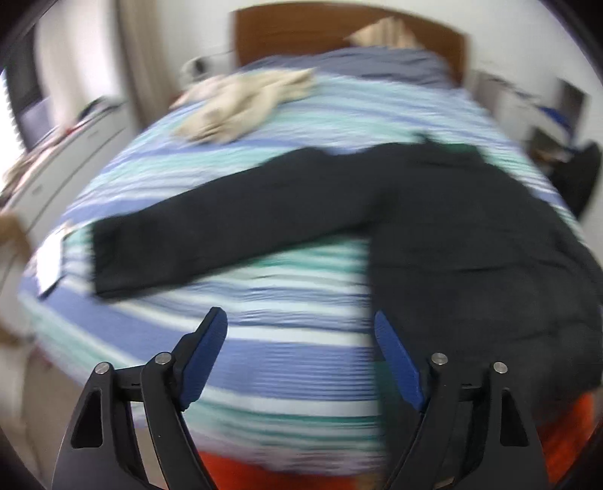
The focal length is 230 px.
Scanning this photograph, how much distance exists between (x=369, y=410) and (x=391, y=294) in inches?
4.56

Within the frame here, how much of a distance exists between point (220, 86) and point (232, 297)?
0.86 metres

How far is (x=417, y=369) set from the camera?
0.07 meters

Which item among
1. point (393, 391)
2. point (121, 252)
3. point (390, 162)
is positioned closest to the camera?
point (393, 391)

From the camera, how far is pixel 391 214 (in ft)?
0.99

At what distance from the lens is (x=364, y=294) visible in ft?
0.76

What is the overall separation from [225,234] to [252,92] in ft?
1.92

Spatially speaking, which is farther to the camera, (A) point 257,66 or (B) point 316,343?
(A) point 257,66

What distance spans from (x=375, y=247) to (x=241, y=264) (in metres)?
0.16

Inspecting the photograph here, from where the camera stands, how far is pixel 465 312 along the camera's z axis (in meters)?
0.19

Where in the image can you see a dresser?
(68,150)

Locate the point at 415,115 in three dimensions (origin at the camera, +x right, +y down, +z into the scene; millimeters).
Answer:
(439, -502, 674)

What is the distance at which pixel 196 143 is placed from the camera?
474 mm

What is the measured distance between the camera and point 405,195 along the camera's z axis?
0.31 metres

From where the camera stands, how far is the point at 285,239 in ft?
0.88

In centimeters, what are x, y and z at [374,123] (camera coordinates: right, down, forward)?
(21.9, -36.1, 56.5)

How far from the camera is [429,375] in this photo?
6.3 centimetres

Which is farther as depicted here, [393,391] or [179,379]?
[393,391]
